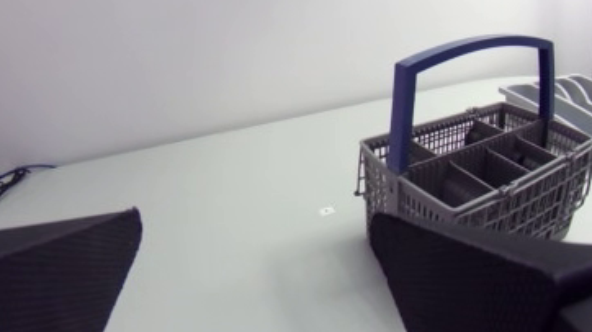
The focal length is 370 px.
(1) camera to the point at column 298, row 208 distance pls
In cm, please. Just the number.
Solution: 49.0
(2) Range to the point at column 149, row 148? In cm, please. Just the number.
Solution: 74.5
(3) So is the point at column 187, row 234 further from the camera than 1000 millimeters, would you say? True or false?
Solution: false
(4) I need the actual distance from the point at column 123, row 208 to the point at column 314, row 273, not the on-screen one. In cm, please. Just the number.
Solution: 32.7
